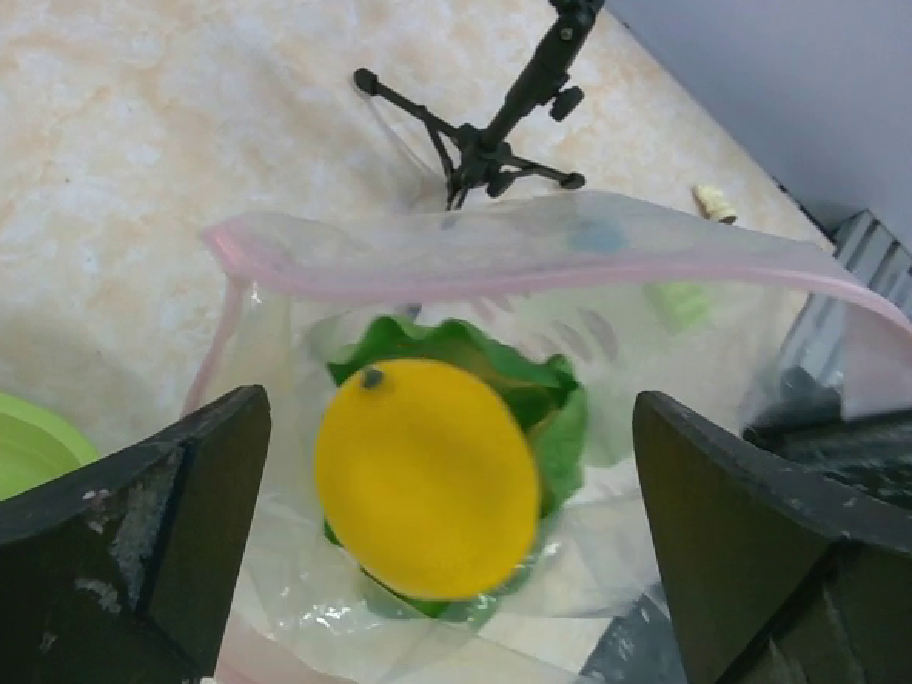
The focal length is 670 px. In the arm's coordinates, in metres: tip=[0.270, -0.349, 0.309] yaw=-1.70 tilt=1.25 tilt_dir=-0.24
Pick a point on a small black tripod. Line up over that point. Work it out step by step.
Small black tripod: at (481, 145)
Where the gripper would land: (294, 513)
Gap right in the image ≈ 0.093 m
Gap up in the image ≈ 0.232 m
Image right, in the arm's axes = (cos(yaw), sin(yaw)) = (cos(-1.70), sin(-1.70)) = (-0.129, -0.992)
Image up, in the arm's axes = (-sin(yaw), cos(yaw)) = (0.992, -0.129)
Move = gap right · image right + gap up · image up = 0.093 · (-0.129, -0.992) + 0.232 · (0.992, -0.129) = (0.218, -0.122) m
New position = tip + move = (0.270, -0.349) + (0.218, -0.122) = (0.488, -0.471) m
Length of the move = √(0.218² + (-0.122)²) = 0.250 m
Lined up before the move (within 0.02 m)? 0.250 ≥ 0.02, so no
